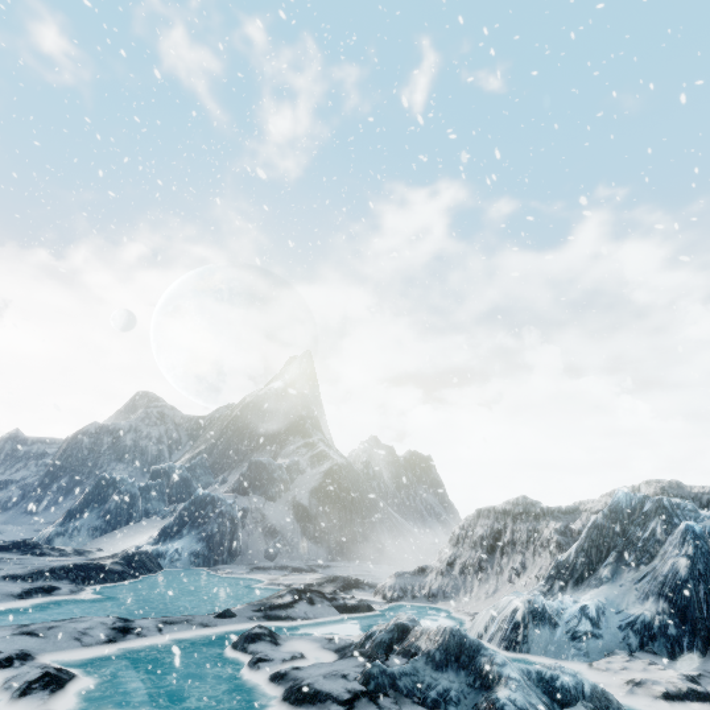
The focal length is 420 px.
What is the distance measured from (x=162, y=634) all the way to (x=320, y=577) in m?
14.4

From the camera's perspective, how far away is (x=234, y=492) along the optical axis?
141 feet

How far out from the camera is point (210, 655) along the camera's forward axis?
10736 millimetres

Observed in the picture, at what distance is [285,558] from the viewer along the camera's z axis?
3496 centimetres

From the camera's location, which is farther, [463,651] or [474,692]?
[463,651]

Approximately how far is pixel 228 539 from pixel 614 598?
29858mm

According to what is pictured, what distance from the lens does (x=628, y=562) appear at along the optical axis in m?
14.8

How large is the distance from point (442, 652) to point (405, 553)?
36.8 m

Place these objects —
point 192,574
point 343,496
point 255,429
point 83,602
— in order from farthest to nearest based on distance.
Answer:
point 255,429
point 343,496
point 192,574
point 83,602

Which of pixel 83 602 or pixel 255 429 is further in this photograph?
pixel 255 429

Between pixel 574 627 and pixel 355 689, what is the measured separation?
8166 millimetres

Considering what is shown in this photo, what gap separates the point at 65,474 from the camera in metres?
79.1

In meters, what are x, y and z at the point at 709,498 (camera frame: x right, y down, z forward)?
(15.36, 6.39, 17.80)

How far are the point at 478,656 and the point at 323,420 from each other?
216ft

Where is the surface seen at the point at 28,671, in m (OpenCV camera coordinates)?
(-6.50, 6.37, 8.07)

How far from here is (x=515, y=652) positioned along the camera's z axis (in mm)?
11091

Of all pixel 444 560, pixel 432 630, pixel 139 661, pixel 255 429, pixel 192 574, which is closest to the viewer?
pixel 432 630

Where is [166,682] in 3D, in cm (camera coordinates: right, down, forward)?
(-408, 719, 874)

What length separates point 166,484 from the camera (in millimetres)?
50488

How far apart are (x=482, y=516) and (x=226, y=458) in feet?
142

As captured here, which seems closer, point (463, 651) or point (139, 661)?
point (463, 651)

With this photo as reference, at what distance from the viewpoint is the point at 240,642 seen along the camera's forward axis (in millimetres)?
10398

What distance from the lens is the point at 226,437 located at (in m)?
60.9
